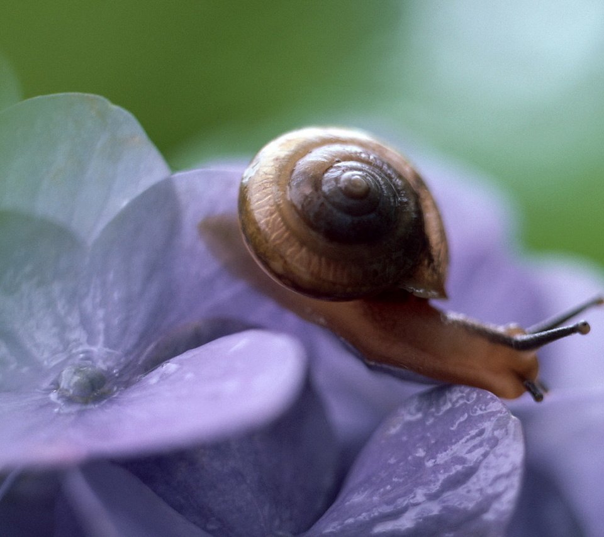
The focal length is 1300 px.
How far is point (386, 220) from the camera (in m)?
0.09
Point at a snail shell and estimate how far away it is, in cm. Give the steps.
Pixel: (341, 218)
Opposite edges: (245, 173), (447, 263)
Apparent size = sqrt((447 - 245)^2 + (263 - 173)^2) = 221 px
Physical size: about 1.5 cm
Depth = focal length * physical size / apparent size = 1300 * 1.5 / 221 = 8.8 cm
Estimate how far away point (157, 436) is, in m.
0.07
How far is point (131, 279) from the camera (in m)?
0.08
